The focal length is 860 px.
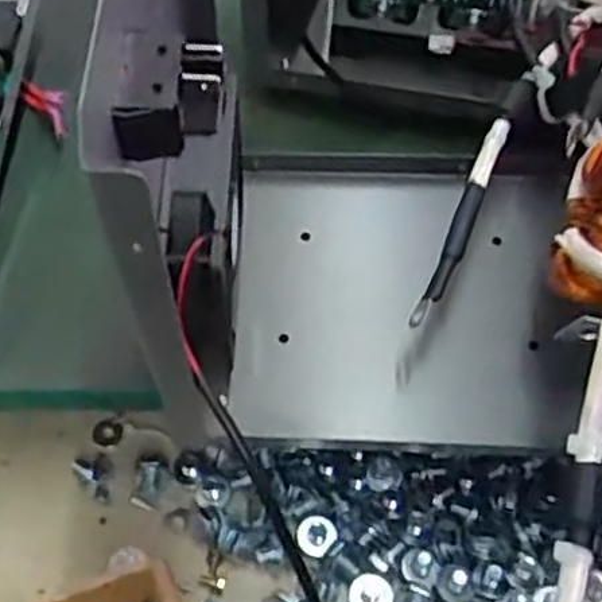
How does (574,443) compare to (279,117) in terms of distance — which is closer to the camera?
(574,443)

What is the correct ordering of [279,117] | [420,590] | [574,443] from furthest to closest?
[279,117], [420,590], [574,443]

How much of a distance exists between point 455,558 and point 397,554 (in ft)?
0.093

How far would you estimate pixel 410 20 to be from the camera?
48.3 cm

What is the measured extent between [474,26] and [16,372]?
0.996ft

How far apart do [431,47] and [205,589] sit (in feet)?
1.037

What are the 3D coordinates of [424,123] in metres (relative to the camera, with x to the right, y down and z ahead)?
(0.071, -0.102, 0.497)

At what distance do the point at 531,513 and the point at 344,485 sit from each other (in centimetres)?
9.7

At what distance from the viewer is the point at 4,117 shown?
47.3cm

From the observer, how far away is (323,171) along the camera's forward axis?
0.447 metres

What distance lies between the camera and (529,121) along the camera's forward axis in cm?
43.3

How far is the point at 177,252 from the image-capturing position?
1.024 ft

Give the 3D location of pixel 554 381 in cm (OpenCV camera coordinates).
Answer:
(11.5, 3.7, 39.8)

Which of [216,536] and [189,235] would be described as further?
[216,536]

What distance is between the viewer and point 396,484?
0.453 meters

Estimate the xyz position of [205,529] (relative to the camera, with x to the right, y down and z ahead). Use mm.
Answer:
(-50, 119, 439)

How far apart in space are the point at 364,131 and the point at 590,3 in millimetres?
134

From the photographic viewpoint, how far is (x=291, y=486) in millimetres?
450

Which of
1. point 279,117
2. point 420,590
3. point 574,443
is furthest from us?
point 279,117

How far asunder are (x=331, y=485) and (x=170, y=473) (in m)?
0.086

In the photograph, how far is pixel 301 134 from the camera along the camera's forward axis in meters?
0.498

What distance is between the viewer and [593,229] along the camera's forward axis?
339mm
